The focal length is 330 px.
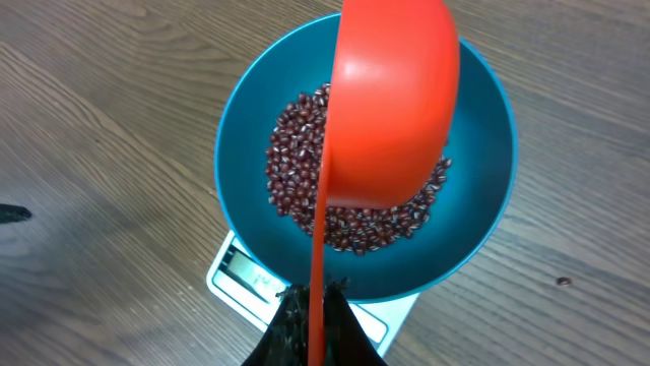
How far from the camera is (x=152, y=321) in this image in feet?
0.980

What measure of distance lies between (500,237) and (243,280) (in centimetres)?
20.5

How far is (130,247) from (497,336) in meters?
0.327

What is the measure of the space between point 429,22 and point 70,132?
1.350 ft

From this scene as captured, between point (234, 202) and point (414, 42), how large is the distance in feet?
0.469

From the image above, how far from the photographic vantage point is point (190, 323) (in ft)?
0.952

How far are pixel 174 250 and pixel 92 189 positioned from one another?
12.1 centimetres

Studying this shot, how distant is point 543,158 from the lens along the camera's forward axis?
25.3 centimetres

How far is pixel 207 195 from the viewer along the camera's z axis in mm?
310

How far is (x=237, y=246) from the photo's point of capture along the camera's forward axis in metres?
0.272

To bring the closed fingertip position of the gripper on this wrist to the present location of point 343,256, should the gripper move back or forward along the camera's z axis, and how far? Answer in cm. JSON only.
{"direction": "forward", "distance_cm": 13.1}

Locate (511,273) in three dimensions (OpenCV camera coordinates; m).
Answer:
(0.140, 0.069, 0.243)

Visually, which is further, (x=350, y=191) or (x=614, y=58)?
(x=614, y=58)

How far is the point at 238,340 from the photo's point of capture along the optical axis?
0.278 meters

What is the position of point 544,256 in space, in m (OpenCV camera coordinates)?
(0.163, 0.055, 0.240)

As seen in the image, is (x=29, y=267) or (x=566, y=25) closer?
(x=566, y=25)

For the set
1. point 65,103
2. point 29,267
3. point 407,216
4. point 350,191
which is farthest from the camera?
point 65,103

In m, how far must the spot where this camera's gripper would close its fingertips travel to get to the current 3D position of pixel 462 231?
0.118

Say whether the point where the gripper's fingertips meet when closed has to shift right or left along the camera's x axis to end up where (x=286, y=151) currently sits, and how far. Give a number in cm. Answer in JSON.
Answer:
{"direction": "left", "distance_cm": 2.5}

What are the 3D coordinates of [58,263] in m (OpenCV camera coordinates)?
(-0.270, 0.084, 0.334)

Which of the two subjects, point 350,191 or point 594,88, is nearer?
point 350,191

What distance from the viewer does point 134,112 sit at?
1.146 ft

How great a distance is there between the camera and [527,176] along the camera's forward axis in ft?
0.829

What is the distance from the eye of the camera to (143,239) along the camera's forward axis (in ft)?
1.040

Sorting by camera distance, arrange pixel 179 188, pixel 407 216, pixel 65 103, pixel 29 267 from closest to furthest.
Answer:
pixel 407 216, pixel 179 188, pixel 29 267, pixel 65 103

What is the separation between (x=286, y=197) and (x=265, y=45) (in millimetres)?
180

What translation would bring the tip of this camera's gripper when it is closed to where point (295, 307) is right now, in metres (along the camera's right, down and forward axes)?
(-0.006, -0.005, -0.017)
